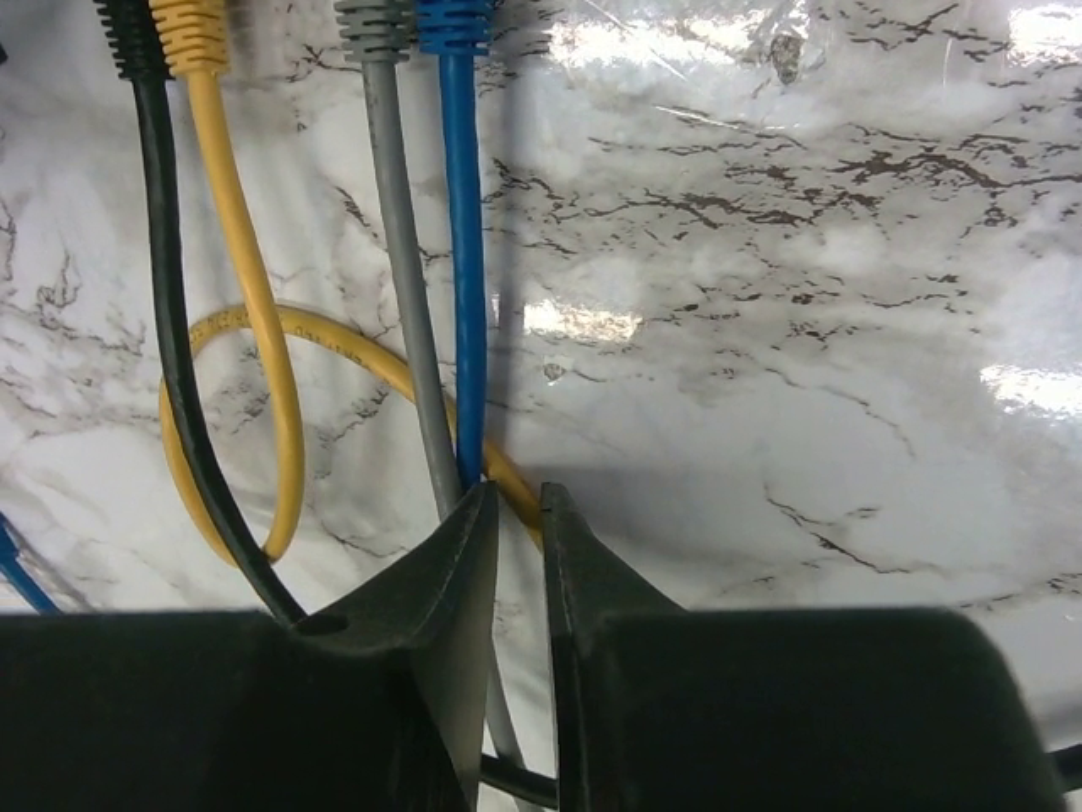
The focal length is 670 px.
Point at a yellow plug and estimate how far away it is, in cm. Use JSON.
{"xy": [205, 43], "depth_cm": 12.7}
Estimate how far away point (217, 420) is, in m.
0.195
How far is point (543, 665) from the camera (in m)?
0.178
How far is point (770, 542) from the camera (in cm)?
13.5
